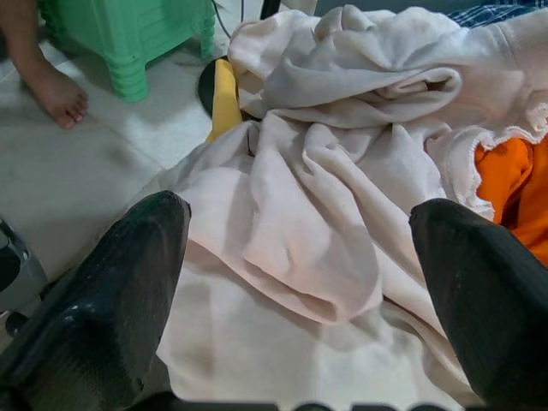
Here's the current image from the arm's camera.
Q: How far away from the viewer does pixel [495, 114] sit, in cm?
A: 15.9 cm.
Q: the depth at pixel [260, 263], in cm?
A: 11.9 cm.
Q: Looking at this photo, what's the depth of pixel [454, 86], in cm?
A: 14.7 cm.
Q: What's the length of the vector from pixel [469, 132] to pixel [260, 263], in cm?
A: 11.2 cm.
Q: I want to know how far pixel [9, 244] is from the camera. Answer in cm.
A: 38.5 cm.
